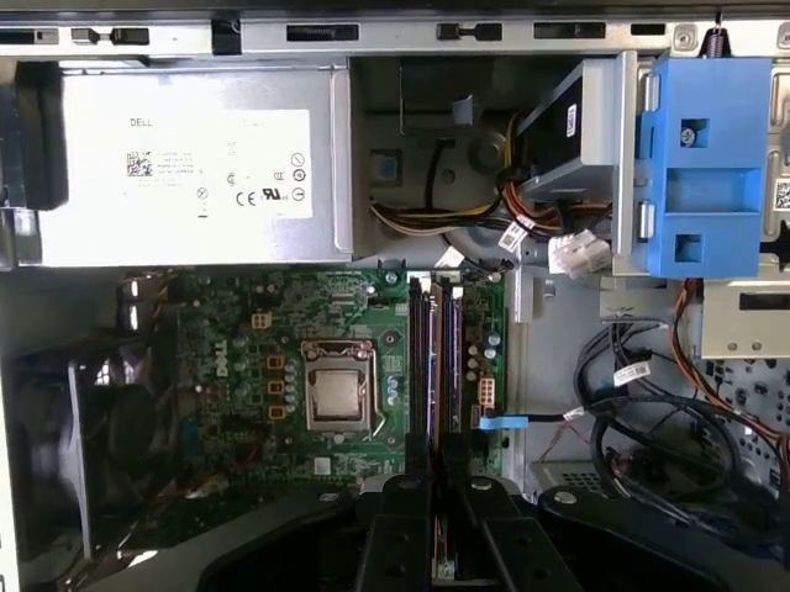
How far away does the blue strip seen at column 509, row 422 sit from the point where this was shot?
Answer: 33.8 centimetres
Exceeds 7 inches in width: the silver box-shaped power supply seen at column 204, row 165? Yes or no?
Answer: no
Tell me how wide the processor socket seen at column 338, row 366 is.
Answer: 5.0 centimetres
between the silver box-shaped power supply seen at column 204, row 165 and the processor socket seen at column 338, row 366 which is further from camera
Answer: the processor socket
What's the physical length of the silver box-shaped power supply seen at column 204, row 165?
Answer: 11.5 centimetres
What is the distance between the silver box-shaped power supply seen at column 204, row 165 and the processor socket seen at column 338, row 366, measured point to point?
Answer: 18.4 centimetres
